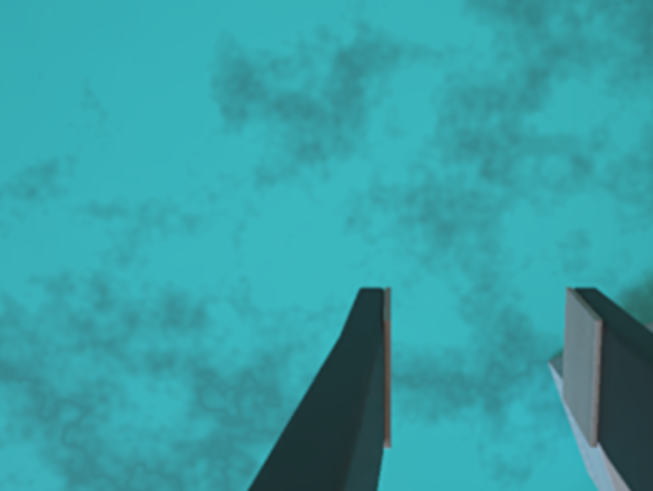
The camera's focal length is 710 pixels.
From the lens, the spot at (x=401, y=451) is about 24.5 centimetres away.
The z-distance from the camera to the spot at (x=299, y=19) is 22.3 centimetres.
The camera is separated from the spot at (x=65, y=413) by 24.9 centimetres.
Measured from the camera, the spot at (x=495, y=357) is 23.8 centimetres away.
